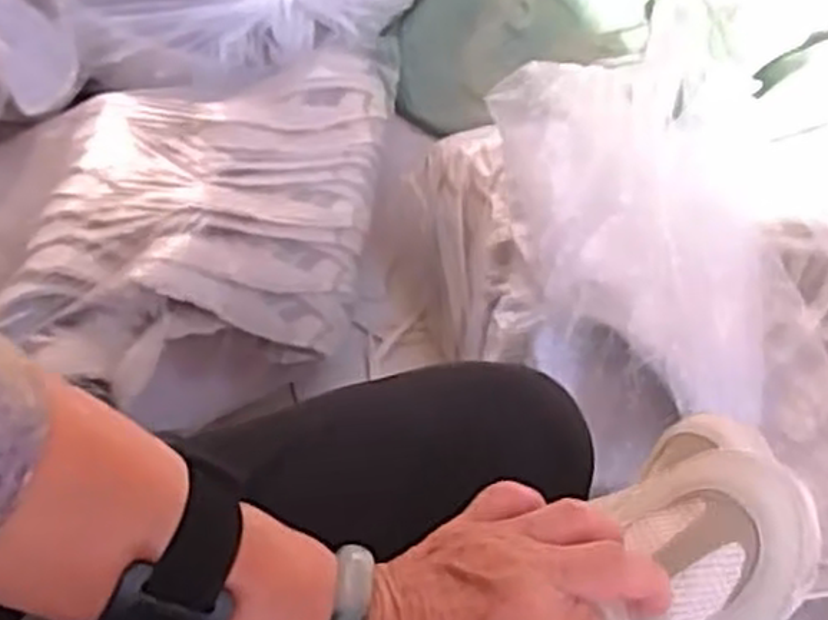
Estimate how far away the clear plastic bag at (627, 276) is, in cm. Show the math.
Opposite edges: (553, 64), (630, 482)
Physical size ≈ 32.4 cm
Size in the image = sqrt((630 - 553)^2 + (482 - 64)^2) = 425 px
Focal length ≈ 1030 px
Depth = focal length * physical size / size in the image = 1030 * 32.4 / 425 = 78.5 cm
